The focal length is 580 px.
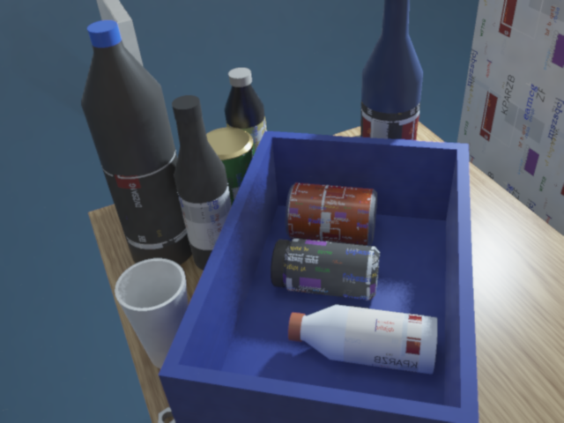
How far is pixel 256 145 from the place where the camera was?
0.826 meters

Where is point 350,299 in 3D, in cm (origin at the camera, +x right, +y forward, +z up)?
(8.2, 68.9, -10.5)

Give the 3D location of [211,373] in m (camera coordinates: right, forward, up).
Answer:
(-0.059, 0.486, -0.136)

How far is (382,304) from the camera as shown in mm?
679

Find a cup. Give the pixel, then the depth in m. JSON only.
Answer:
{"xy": [150, 293], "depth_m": 0.625}

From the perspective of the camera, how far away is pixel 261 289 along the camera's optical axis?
71.0cm

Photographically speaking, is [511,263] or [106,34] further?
[511,263]

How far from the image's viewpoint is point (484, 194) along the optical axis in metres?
0.823

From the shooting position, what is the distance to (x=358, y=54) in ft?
9.393

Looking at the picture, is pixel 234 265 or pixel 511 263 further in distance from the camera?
pixel 511 263

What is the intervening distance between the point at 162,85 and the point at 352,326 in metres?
2.363

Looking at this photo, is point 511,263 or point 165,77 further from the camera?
point 165,77

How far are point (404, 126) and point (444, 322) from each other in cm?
25.1

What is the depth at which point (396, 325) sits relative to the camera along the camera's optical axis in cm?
58.4

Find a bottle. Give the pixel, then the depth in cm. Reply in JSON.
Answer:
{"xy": [199, 181], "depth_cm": 65.0}

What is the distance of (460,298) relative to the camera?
0.529 m

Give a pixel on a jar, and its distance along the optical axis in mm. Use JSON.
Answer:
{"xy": [325, 268], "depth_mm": 655}

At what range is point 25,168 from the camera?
229.3 cm

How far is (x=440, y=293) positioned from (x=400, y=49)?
0.294 meters

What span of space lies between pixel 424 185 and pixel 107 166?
39.6 centimetres
